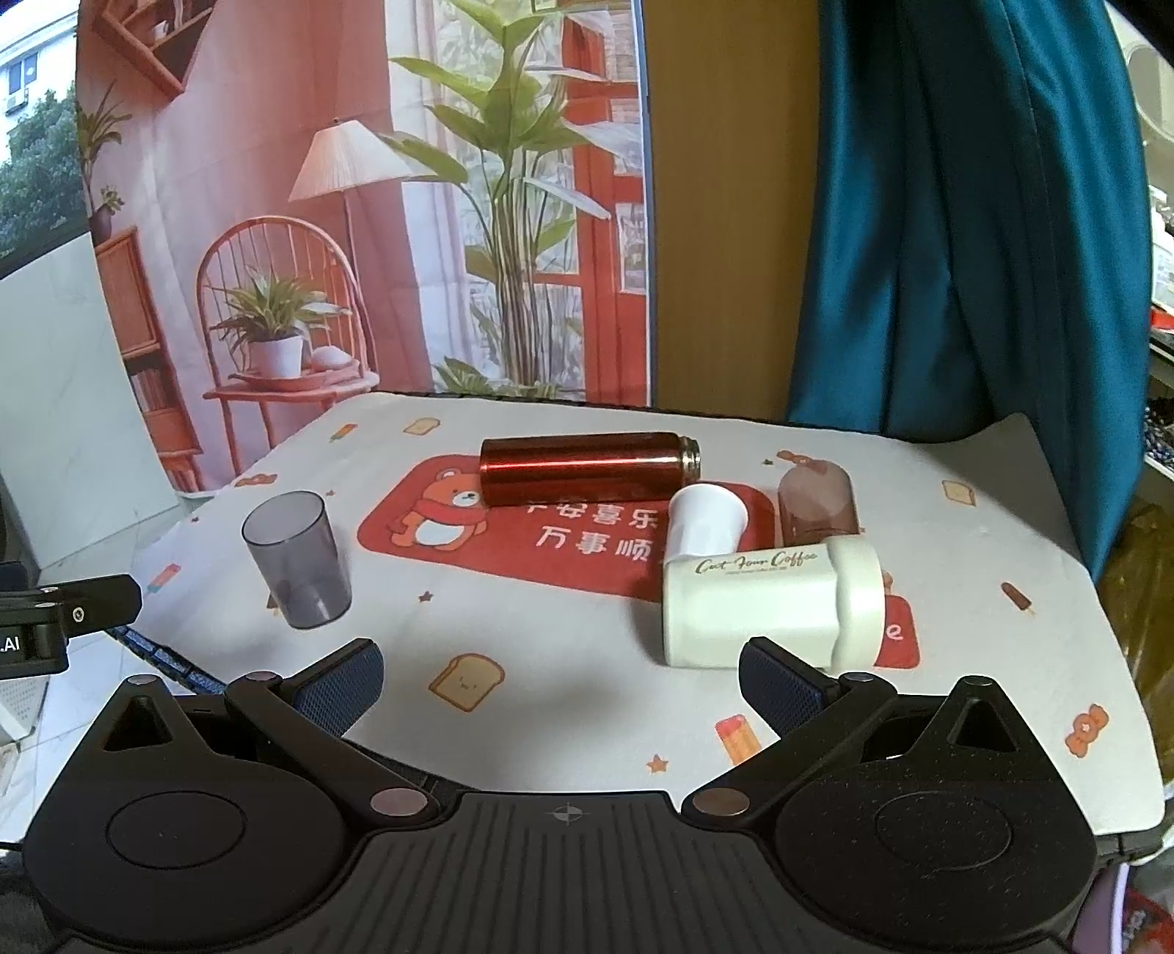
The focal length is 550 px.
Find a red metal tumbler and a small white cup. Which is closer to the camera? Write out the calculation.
Red metal tumbler: at (569, 468), depth ≈ 49.5 cm
Small white cup: at (706, 514), depth ≈ 40.4 cm
Comparison: 40.4 < 49.5
Answer: small white cup
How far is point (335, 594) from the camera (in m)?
0.396
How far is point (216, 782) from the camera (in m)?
0.051
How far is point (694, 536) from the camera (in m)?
0.393
